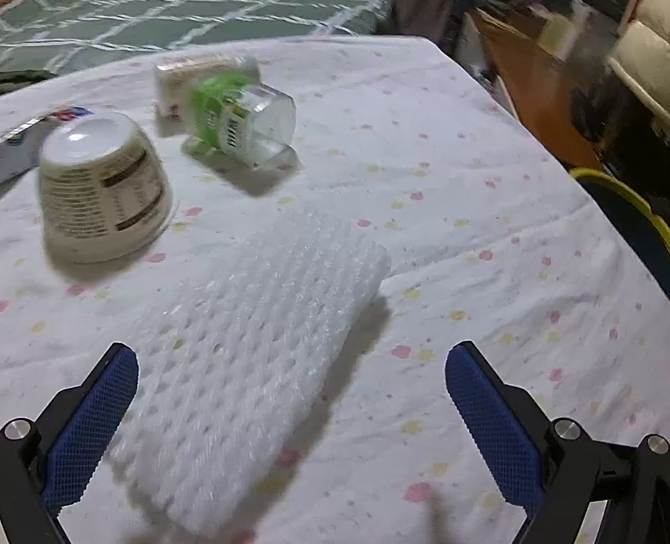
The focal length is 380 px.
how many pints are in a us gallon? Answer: there are 8 us pints in a us gallon.
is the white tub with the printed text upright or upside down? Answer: it's upside down, with its base facing up.
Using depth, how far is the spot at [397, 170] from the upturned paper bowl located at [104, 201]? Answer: ~7.5 inches.
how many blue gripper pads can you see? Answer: two blue pads
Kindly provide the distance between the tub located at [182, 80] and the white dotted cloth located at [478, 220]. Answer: ~9.2 inches.
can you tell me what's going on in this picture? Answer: a gripper with blue textured pads is held over a spotted white cloth with a sheet of white bubbly packing material, a white tub and a clear container with a green label on it.
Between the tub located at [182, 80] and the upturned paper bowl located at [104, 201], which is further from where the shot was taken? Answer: The tub.
